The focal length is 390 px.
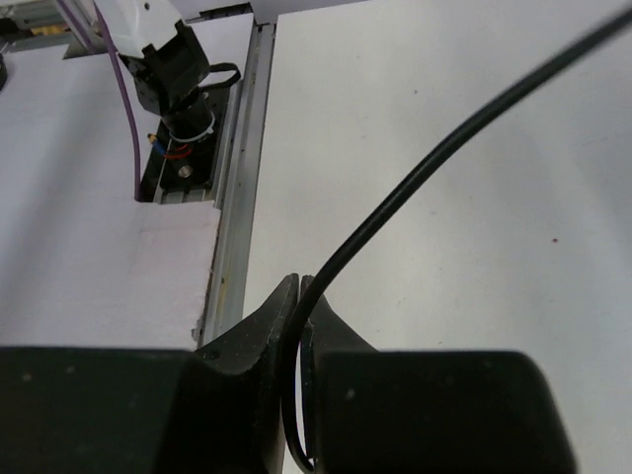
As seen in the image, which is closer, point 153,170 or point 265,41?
point 153,170

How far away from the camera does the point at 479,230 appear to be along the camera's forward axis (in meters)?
0.40

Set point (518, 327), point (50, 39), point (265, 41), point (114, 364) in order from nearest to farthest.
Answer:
point (114, 364), point (518, 327), point (265, 41), point (50, 39)

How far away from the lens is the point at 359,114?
514 mm

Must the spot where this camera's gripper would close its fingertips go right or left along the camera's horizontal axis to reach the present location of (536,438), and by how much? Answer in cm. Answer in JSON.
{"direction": "right", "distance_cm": 2.4}

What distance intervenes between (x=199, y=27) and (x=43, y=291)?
0.52 metres

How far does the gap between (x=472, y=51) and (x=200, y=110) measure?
0.38 meters

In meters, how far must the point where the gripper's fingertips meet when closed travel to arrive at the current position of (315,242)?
0.27

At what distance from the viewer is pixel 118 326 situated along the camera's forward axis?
1.336 ft

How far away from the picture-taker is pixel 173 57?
1.378ft

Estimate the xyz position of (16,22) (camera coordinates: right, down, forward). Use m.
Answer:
(-0.611, -0.449, 0.781)

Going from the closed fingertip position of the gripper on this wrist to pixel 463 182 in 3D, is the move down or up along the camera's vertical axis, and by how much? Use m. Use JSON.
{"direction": "up", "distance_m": 0.084}

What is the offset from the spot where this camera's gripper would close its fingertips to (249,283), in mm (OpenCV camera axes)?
(-64, 27, 258)

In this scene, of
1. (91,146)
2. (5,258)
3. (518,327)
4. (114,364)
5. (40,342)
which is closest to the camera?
(114,364)

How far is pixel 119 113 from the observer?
606 mm

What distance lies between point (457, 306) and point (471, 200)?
124 millimetres

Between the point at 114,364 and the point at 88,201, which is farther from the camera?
the point at 88,201

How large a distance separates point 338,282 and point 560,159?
0.28 meters

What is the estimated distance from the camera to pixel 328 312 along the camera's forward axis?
10.7 centimetres

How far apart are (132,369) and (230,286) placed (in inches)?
15.49

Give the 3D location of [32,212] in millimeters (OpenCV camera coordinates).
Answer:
(-389, -41, 523)

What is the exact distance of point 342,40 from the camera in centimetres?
60.6

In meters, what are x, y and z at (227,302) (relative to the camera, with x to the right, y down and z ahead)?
(-0.093, 0.063, 0.407)

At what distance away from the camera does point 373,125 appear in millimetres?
498

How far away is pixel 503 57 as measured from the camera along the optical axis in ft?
1.72

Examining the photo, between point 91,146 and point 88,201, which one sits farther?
point 91,146

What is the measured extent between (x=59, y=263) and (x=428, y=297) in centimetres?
43.3
